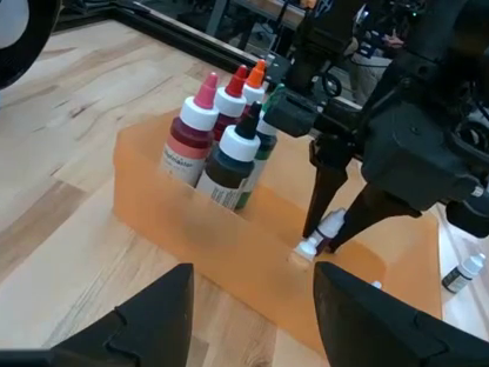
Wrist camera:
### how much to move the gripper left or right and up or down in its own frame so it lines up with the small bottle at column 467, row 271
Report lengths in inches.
Shift 9.7 inches right and 5.4 inches down.

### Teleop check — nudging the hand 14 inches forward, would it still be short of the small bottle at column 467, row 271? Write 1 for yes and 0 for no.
0

